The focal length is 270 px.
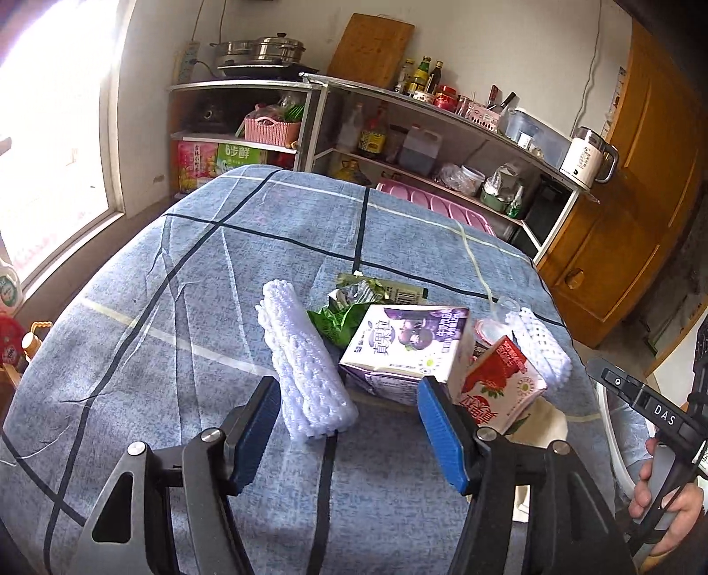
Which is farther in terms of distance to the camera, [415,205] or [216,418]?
[415,205]

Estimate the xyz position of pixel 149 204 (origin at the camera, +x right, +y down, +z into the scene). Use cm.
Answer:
(-97.5, -51.0, 97.5)

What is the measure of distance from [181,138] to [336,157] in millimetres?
778

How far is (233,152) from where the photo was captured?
95.3cm

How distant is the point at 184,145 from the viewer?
92.6 centimetres

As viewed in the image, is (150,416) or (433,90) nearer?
(150,416)

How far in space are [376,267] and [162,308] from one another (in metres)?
0.214

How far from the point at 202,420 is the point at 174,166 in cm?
140.4

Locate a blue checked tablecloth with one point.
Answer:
(212,274)

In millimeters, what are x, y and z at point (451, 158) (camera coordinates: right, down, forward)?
(494, -741, 1122)

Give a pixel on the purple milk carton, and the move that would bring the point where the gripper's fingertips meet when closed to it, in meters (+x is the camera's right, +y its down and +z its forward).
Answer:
(406,345), offset (0.032, -0.014, 0.023)

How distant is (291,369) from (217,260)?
0.465 feet

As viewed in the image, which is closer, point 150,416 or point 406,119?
point 150,416

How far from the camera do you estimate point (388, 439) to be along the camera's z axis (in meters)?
0.163

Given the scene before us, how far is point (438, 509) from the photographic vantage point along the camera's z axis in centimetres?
13.2

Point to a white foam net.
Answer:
(305,367)

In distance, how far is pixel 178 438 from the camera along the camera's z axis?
0.123m

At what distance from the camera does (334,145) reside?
1.079 metres

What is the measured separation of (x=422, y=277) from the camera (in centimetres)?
30.0

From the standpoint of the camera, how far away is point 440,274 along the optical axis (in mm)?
313
